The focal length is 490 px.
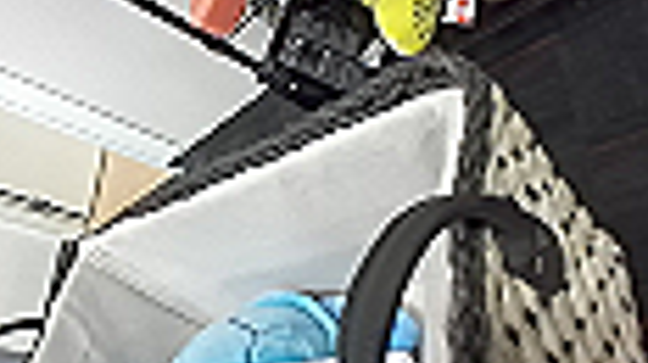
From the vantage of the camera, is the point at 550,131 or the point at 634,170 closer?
the point at 634,170

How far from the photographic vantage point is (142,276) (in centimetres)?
42.5

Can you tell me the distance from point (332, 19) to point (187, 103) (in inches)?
36.24

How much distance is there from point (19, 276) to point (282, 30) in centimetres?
262.8

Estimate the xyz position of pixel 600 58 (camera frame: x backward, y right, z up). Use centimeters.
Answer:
(-103.6, 54.6, 24.4)

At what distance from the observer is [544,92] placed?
109.8 centimetres

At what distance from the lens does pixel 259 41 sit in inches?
61.25

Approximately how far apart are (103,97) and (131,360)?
1.604m

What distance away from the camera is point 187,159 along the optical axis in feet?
7.114

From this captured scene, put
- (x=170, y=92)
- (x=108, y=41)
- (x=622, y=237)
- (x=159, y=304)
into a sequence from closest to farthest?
(x=159, y=304) → (x=622, y=237) → (x=108, y=41) → (x=170, y=92)

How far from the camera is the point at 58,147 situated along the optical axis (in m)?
2.975

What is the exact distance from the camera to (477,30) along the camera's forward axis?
1.028 metres

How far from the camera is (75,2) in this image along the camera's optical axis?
1.400 m

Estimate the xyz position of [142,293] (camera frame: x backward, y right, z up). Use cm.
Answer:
(-43.2, -16.7, -10.3)

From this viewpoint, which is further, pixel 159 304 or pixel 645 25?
pixel 645 25

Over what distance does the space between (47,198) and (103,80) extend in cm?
156.9

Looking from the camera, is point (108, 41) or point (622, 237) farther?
point (108, 41)

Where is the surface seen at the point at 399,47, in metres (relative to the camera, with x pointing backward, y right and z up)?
(-1.075, 0.158, 0.288)

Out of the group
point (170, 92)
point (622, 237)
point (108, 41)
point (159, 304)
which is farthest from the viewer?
point (170, 92)

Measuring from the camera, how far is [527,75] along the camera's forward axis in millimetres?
1142

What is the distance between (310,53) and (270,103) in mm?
773

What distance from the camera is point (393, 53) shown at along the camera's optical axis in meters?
1.137

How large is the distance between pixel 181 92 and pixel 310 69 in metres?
0.864
